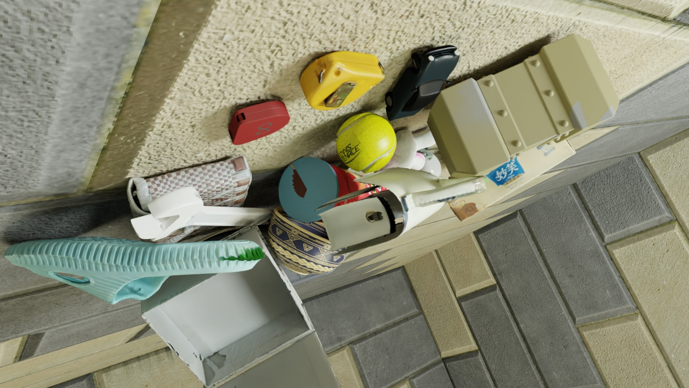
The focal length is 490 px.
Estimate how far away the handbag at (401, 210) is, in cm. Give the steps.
Edge pixels: (327, 235), (484, 178)
Actual size parallel to the image plane ≈ 18.6 cm
Size in the image = √((484 - 327)² + (235 - 178)²) = 167 px
Distance from the camera = focal length × actual size / size in the image = 490 × 18.6 / 167 = 54.6 cm
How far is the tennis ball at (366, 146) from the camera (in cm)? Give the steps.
Edge pixels: (366, 112), (366, 173)
Actual size parallel to the image plane ≈ 6.8 cm
Size in the image = 173 - 112 = 61 px
Distance from the camera = focal length × actual size / size in the image = 490 × 6.8 / 61 = 54.6 cm
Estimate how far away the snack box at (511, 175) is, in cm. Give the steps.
Edge pixels: (454, 214), (567, 140)
Actual size parallel to the image plane ≈ 22.9 cm
Size in the image = √((567 - 454)² + (214 - 140)²) = 135 px
Distance from the camera = focal length × actual size / size in the image = 490 × 22.9 / 135 = 83.1 cm
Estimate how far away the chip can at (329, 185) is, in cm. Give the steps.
Edge pixels: (278, 194), (369, 194)
Actual size parallel to the image plane ≈ 12.9 cm
Size in the image = 369 - 278 = 91 px
Distance from the camera = focal length × actual size / size in the image = 490 × 12.9 / 91 = 69.5 cm
